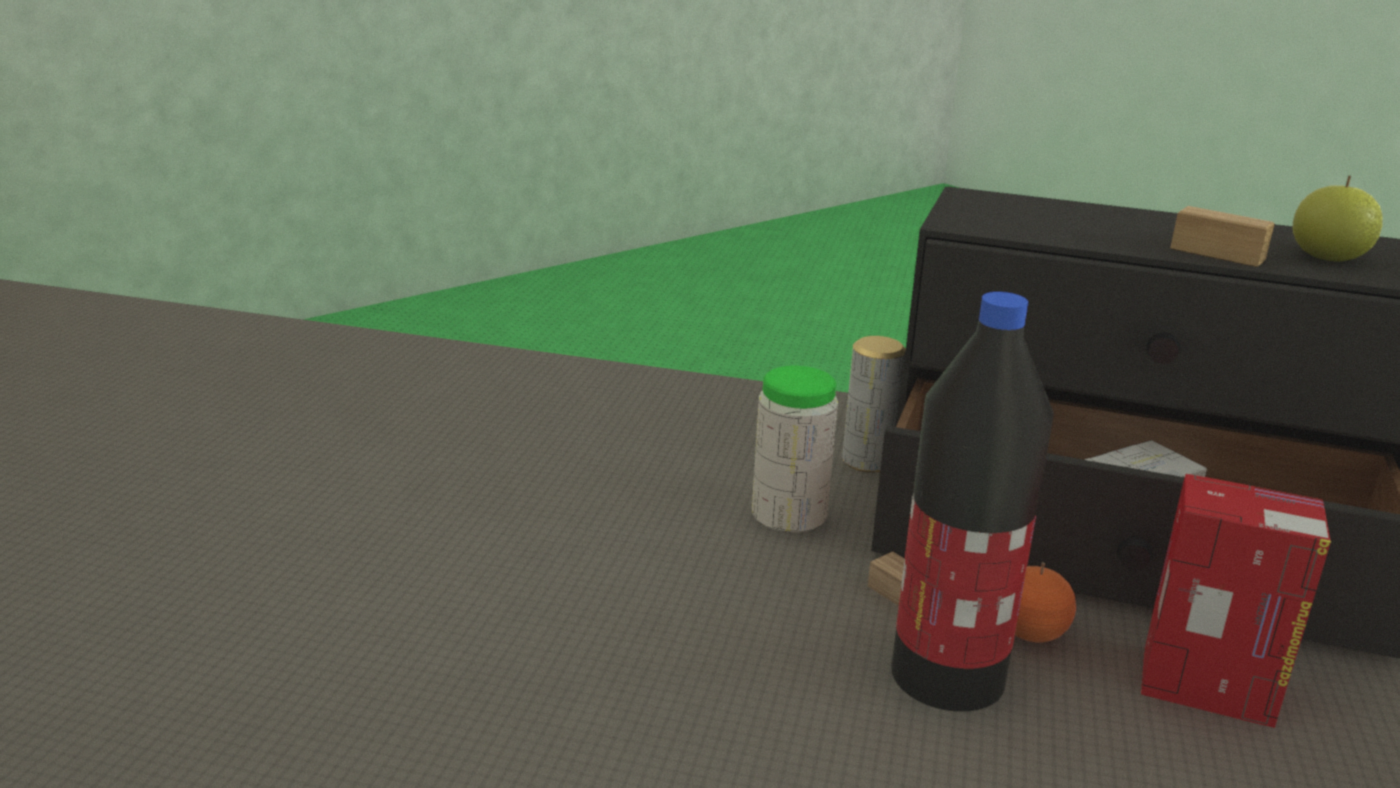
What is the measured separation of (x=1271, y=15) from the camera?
366.6 cm

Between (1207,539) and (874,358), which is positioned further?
(874,358)

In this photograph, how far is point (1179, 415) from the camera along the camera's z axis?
1.257 m

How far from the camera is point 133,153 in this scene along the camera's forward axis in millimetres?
2766

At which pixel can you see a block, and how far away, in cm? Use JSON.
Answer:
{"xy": [1222, 236], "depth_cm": 103.8}

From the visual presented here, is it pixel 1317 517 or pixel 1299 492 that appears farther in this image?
pixel 1299 492

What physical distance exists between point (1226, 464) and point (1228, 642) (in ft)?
0.956

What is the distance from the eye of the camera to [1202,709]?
35.46 inches

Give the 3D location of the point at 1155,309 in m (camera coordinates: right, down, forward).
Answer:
(0.400, -0.074, 1.045)

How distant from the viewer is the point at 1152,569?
0.997m

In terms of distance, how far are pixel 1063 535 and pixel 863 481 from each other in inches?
9.79

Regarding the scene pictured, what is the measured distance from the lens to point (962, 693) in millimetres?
883

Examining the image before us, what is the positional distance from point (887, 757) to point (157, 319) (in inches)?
45.08

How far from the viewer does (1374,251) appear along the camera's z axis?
1.087 meters

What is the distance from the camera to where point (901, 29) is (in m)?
4.319

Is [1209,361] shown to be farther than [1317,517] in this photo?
Yes

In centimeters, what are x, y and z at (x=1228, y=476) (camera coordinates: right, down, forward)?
(49.8, 7.8, 112.2)

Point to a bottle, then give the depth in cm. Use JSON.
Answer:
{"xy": [972, 516], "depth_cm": 82.2}

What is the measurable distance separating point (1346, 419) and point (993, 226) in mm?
347
